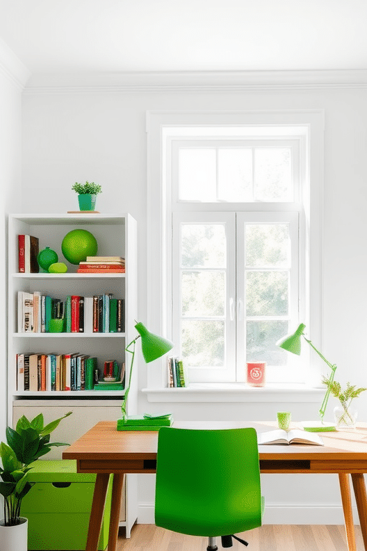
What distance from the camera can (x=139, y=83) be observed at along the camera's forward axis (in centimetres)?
441

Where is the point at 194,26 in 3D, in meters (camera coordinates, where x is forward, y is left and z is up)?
(3.68, -0.06, 1.29)

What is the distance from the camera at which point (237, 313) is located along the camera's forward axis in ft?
14.4

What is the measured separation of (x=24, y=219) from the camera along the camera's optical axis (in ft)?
13.7

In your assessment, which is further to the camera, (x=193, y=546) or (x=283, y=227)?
(x=283, y=227)

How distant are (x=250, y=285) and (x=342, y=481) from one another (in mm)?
1456

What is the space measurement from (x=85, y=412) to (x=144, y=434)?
92 cm

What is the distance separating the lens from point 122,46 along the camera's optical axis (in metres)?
3.97

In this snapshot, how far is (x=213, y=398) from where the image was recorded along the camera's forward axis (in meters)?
4.19

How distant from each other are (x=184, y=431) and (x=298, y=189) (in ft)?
7.73

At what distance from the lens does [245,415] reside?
4.19m

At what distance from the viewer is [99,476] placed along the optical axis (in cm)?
285

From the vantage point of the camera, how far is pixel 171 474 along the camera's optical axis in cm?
261

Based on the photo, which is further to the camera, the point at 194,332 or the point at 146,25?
the point at 194,332

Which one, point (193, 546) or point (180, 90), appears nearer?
point (193, 546)

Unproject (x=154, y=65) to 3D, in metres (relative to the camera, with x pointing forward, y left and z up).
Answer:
(4.26, 0.17, 1.26)

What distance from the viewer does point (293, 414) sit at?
164 inches

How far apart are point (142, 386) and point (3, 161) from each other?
5.22ft

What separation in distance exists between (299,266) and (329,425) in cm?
141

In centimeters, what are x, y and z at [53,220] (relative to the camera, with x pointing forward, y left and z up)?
(415, 78, 32)

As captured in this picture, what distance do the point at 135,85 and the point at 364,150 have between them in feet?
4.92
